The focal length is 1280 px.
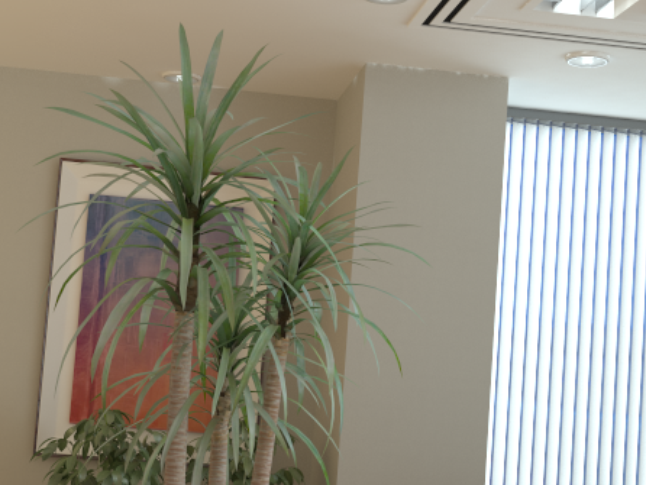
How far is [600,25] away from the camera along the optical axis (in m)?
5.98

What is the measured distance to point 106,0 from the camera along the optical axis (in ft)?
20.0

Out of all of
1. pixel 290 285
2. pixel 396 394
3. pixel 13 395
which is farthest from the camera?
pixel 13 395

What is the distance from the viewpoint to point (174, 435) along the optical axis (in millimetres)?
2731

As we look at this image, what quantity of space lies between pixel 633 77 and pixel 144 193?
2857 millimetres

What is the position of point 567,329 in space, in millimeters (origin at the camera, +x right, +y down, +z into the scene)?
(1471, 527, 7758)

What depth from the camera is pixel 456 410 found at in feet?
22.2

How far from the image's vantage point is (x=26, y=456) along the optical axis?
731 centimetres

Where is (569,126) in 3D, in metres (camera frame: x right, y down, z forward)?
(1.50, -0.70, 7.84)

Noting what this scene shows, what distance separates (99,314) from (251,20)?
2.12m

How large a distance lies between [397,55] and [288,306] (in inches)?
159

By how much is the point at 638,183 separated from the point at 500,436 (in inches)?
70.4

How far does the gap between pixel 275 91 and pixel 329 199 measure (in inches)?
28.4

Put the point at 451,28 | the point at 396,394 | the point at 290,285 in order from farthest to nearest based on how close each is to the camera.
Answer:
the point at 396,394 > the point at 451,28 > the point at 290,285

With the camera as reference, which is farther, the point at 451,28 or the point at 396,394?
the point at 396,394

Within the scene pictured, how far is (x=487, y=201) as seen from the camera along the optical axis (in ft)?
22.7

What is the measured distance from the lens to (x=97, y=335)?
7.41 m

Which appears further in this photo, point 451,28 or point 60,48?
point 60,48

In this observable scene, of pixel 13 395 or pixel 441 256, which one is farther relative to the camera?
pixel 13 395

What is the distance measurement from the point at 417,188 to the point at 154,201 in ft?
5.41

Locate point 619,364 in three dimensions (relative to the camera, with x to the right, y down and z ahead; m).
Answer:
(1.78, 0.73, 7.73)

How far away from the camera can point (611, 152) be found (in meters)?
7.89

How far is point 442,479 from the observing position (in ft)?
22.1
